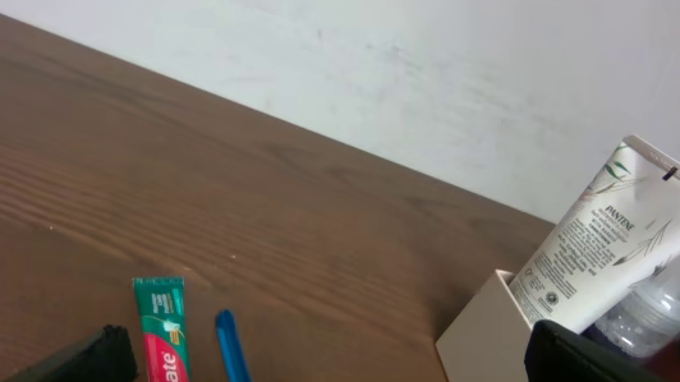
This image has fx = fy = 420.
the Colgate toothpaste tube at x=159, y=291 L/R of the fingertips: left
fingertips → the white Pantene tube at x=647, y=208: 24.7 cm
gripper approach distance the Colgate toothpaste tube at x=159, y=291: 15.5 cm
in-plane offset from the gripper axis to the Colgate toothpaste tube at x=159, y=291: left 11.0 cm, down 11.0 cm
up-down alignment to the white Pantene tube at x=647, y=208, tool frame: down 4.1 cm
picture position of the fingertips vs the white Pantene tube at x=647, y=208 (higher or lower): lower
